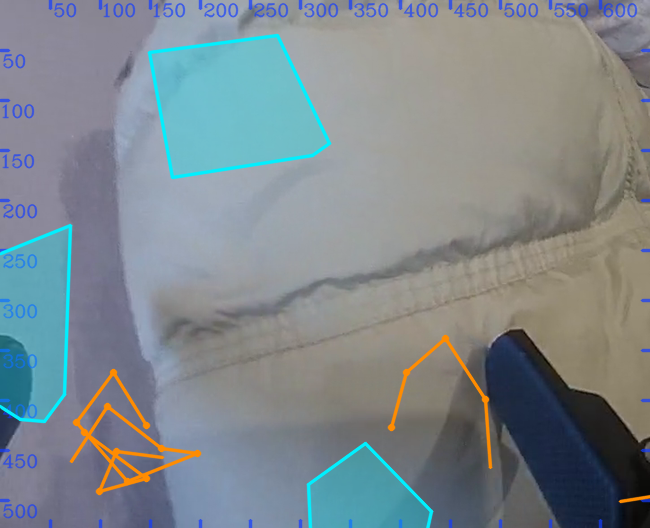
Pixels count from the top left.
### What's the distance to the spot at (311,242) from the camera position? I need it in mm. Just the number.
126

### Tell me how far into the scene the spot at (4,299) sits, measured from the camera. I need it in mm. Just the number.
172

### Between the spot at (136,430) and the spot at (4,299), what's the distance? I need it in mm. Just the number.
66

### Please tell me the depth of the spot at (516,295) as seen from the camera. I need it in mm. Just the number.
130

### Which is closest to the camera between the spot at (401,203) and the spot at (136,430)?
spot at (401,203)

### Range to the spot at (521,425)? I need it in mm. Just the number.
103

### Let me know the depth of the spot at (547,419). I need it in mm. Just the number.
93

